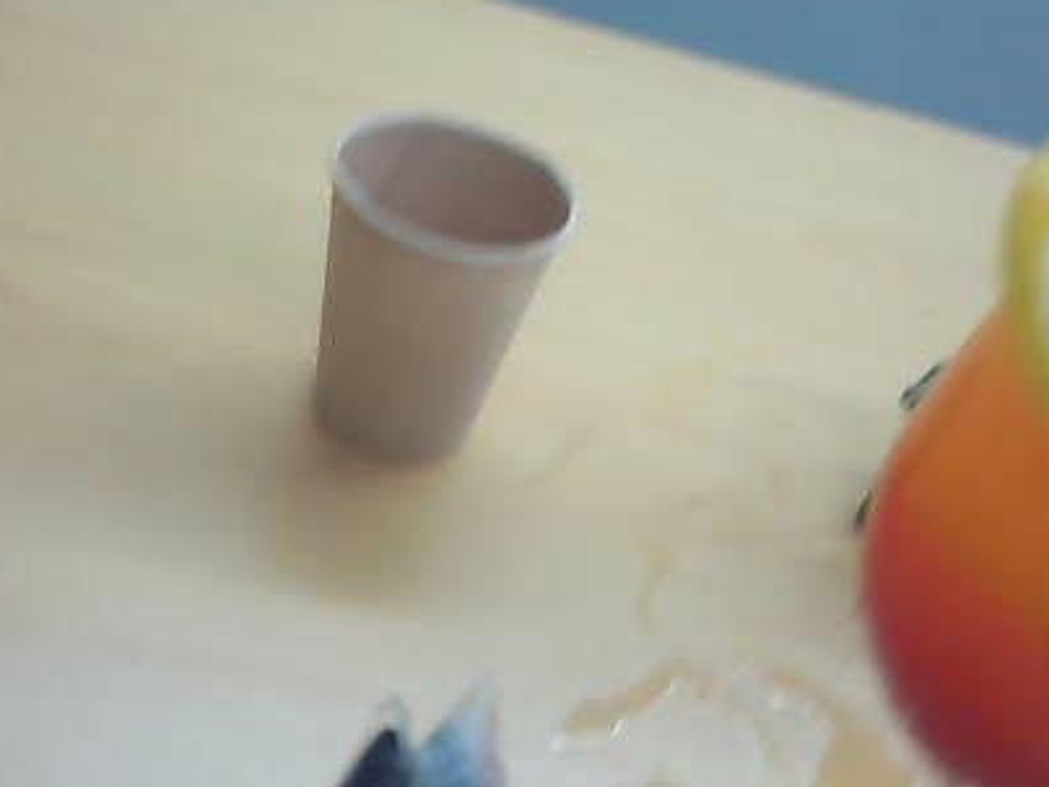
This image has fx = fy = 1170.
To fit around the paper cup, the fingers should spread 2.3 inches.
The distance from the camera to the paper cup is 15.0 inches.
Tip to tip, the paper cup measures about 4.3 inches.
